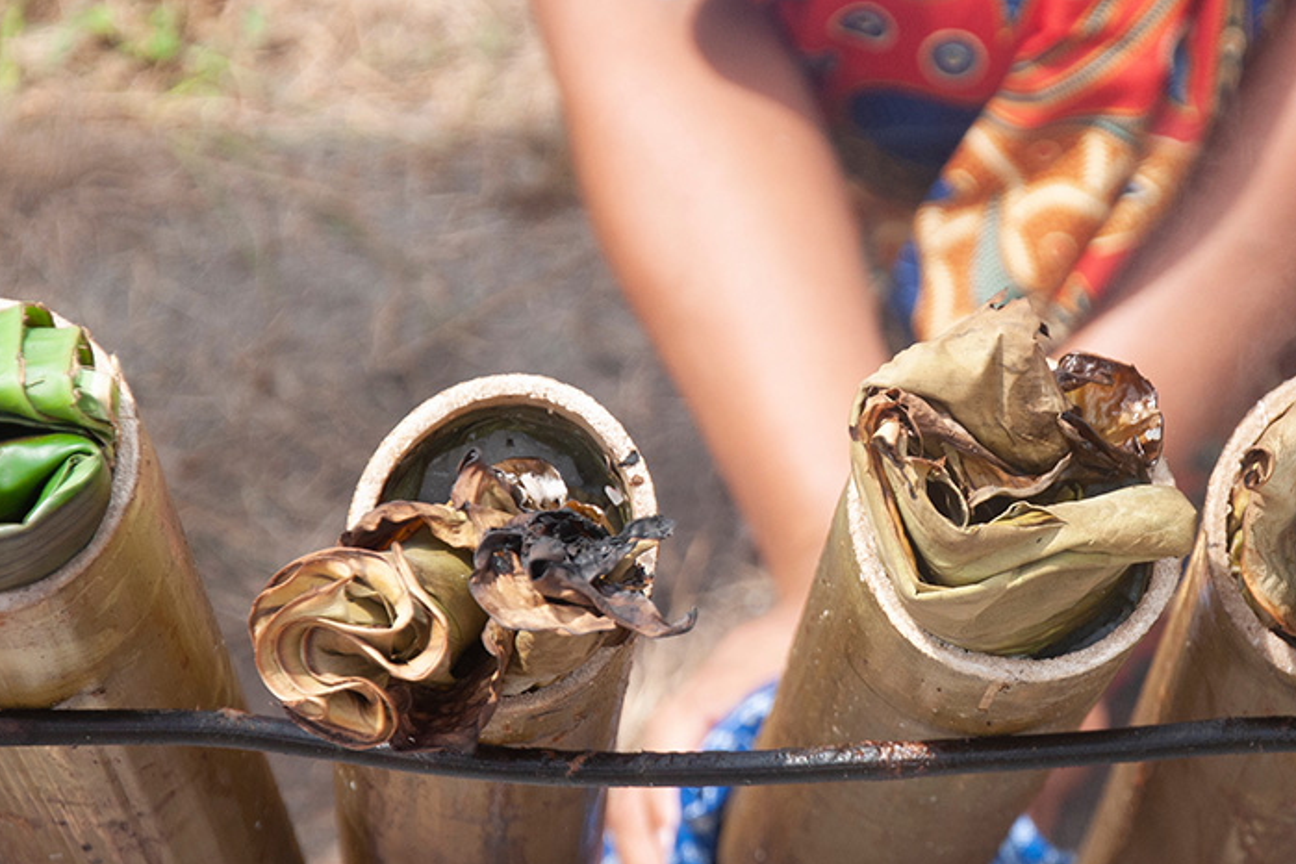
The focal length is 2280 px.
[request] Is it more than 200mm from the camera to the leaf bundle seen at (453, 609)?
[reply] yes
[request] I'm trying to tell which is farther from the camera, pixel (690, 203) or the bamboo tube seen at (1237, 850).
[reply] Farther: pixel (690, 203)
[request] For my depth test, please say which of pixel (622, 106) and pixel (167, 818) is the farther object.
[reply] That would be pixel (622, 106).
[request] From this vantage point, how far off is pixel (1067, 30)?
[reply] The camera is 721mm from pixel (1067, 30).
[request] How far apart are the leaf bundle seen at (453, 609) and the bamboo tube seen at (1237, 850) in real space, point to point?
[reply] About 221mm apart.
